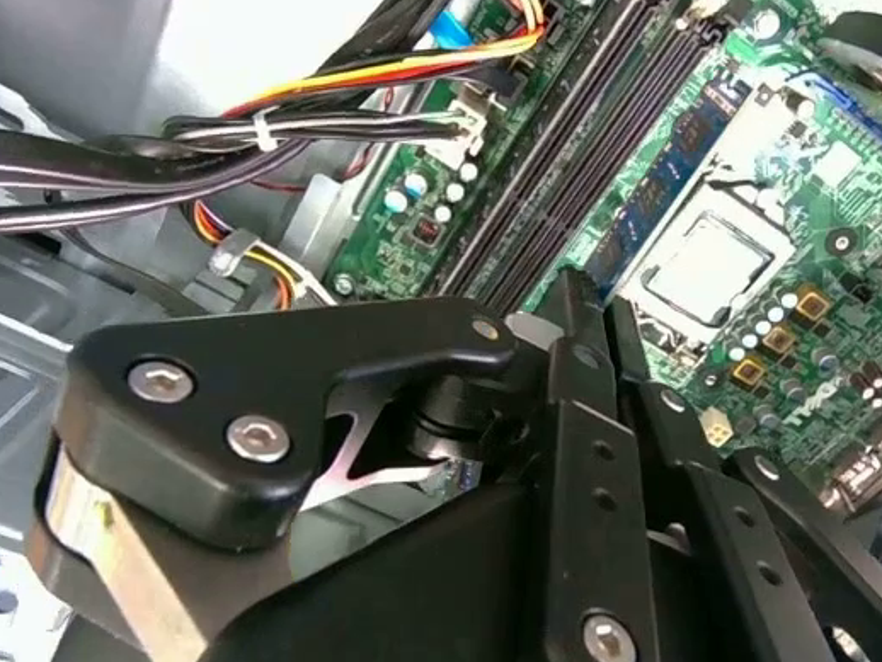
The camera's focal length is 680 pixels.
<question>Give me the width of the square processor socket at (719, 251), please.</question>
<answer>5.5cm</answer>
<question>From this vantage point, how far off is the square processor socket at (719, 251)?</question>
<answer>25.1cm</answer>
